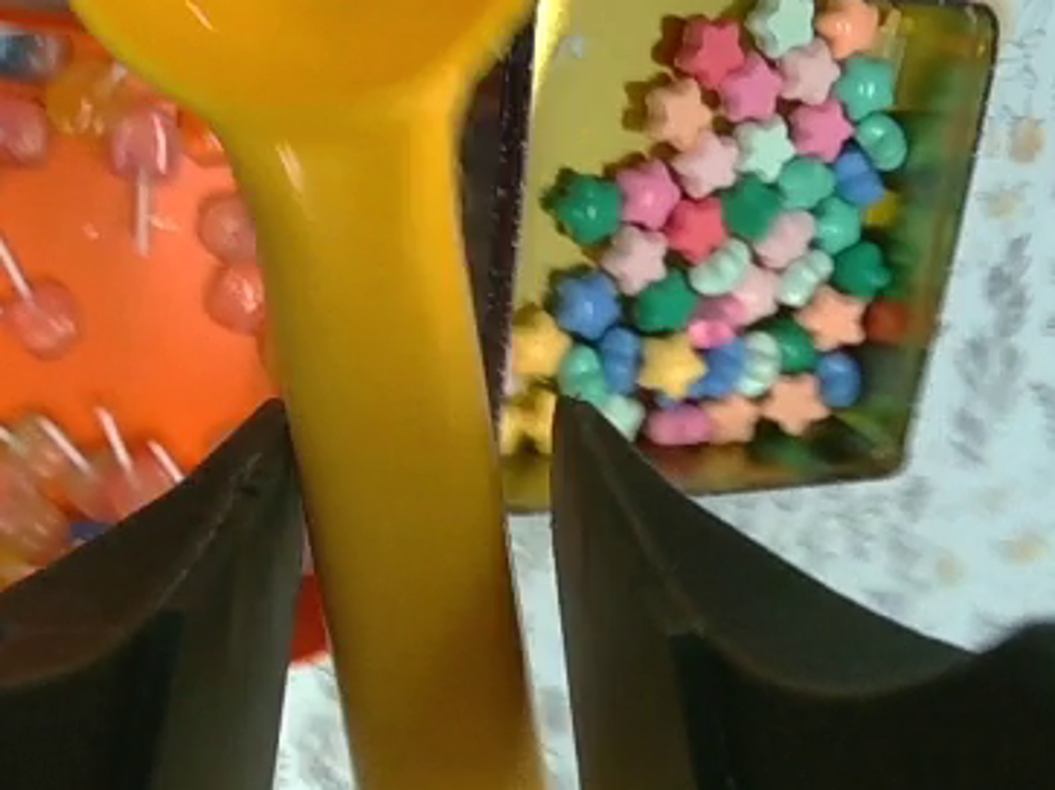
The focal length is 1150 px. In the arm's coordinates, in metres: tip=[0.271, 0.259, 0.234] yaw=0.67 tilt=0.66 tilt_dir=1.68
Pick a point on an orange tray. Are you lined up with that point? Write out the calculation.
Orange tray: at (155, 361)
Spot straight below the gripper: (432, 427)
Offset right in the picture ≈ -0.009 m
Offset up in the picture ≈ -0.073 m, after correcting for the viewing angle (in raw pixels, the point is above the landing spot)
Picture right, in the arm's axes = (cos(yaw), sin(yaw)) = (cos(0.67), sin(0.67)) = (0.784, 0.621)
Picture up, in the arm's axes = (-sin(yaw), cos(yaw)) = (-0.621, 0.784)
Move = offset right × picture right + offset up × picture up = -0.009 × (0.784, 0.621) + (-0.073) × (-0.621, 0.784) = (0.038, -0.063) m
Target = tip + move = (0.271, 0.259) + (0.038, -0.063) = (0.309, 0.196) m
Distance to move = √(0.038² + (-0.063)²) = 0.074 m
Lined up (within 0.02 m)? 0.074 ≥ 0.02, so no
